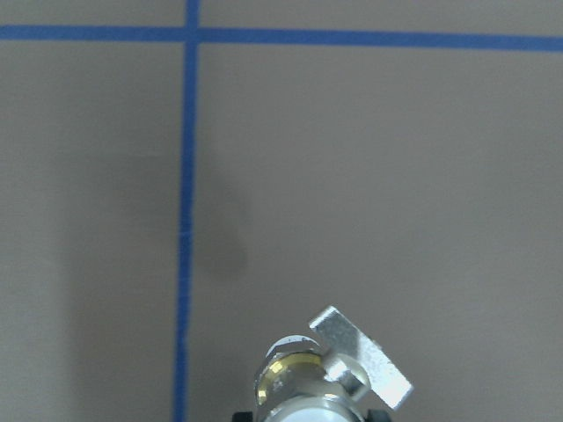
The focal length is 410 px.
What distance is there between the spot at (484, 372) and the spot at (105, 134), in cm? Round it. About 33 cm
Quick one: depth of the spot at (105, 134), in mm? About 290 mm
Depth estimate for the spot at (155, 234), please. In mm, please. About 297 mm
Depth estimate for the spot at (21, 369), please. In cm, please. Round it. About 31 cm
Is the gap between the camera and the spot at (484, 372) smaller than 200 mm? Nope
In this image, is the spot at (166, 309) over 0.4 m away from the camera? Nope
